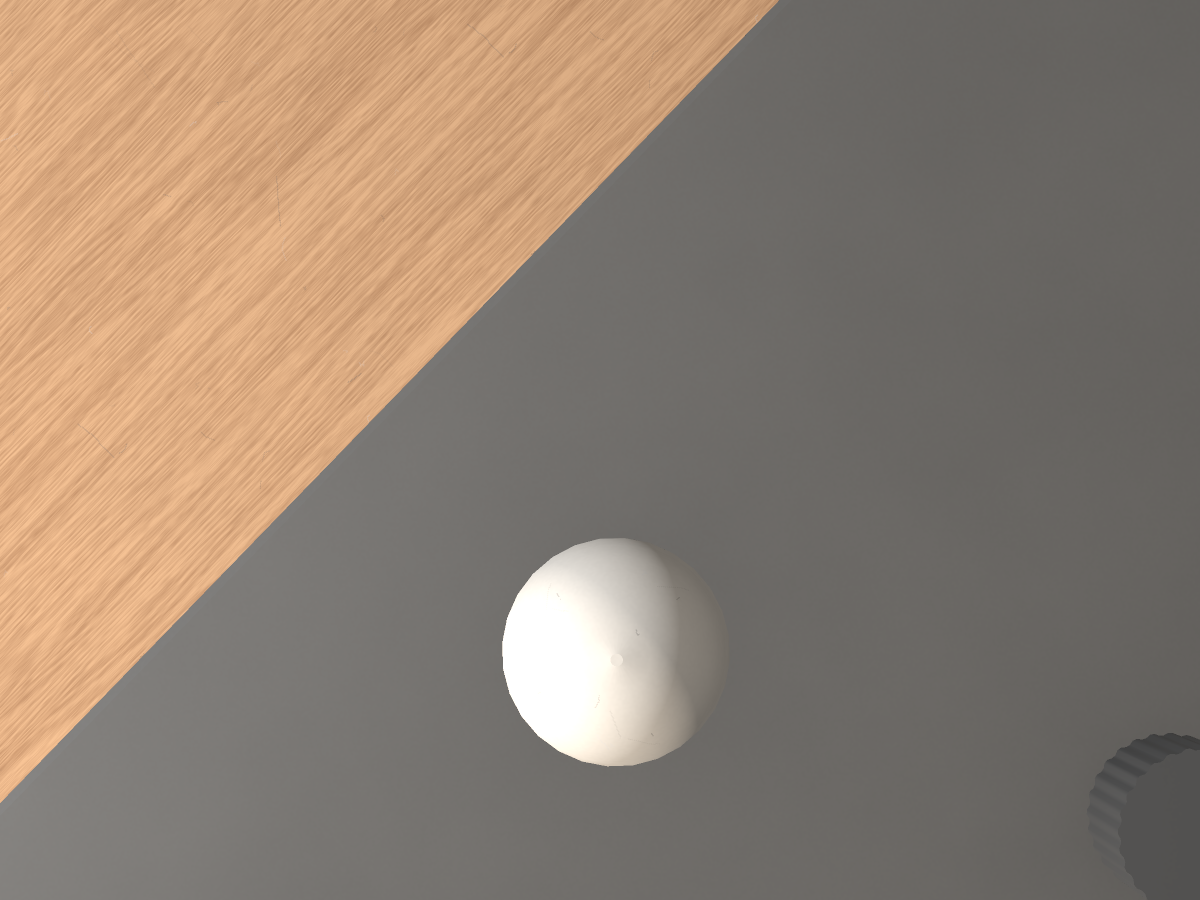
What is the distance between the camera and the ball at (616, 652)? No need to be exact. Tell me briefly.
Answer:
The distance between the lens and the ball at (616, 652) is 35 cm.
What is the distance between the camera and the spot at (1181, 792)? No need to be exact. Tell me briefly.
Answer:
The distance between the lens and the spot at (1181, 792) is 36 cm.
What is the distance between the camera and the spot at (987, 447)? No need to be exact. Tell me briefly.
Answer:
The distance between the lens and the spot at (987, 447) is 39 cm.
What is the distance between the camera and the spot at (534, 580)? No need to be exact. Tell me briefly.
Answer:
The distance between the lens and the spot at (534, 580) is 36 cm.
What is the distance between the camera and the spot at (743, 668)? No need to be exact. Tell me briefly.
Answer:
The distance between the lens and the spot at (743, 668) is 39 cm.
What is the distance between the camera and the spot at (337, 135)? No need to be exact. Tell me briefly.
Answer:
The distance between the lens and the spot at (337, 135) is 118 cm.
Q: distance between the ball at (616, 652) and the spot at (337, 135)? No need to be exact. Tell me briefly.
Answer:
Between the ball at (616, 652) and the spot at (337, 135), the distance is 88 cm.
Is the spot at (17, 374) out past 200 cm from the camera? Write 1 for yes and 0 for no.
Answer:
0
